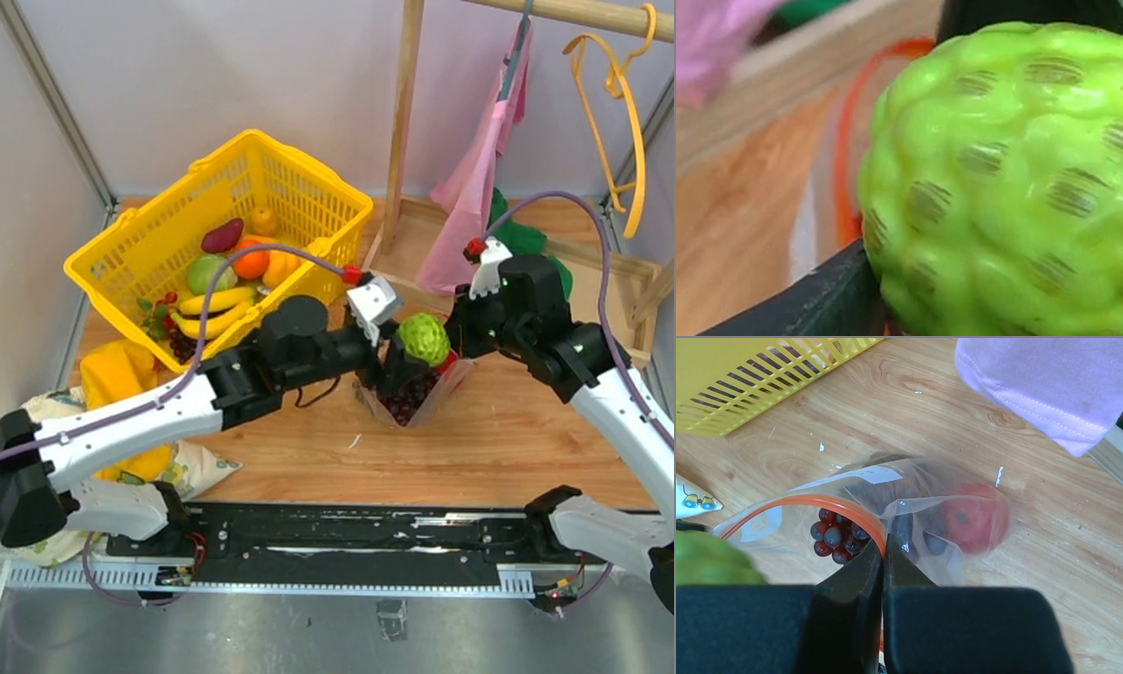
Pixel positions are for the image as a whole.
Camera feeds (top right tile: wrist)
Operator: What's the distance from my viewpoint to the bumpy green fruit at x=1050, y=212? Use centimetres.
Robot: 10.3 centimeters
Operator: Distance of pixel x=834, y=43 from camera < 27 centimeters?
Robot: no
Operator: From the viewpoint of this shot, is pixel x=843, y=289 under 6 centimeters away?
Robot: no
